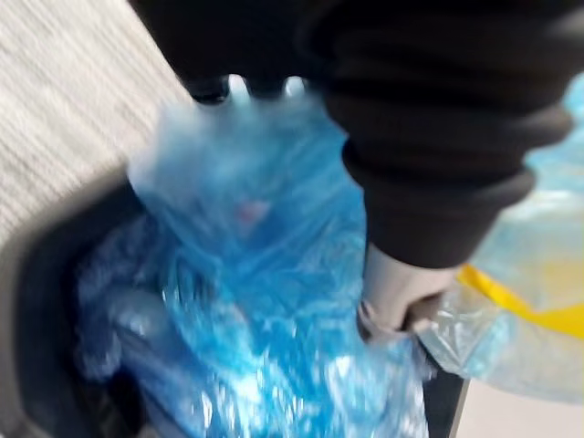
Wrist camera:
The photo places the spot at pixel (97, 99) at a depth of 47.6 cm.
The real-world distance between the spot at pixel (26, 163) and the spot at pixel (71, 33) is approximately 25.1 cm.
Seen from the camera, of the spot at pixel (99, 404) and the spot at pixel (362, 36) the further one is the spot at pixel (99, 404).
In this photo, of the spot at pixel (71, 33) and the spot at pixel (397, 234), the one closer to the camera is the spot at pixel (397, 234).
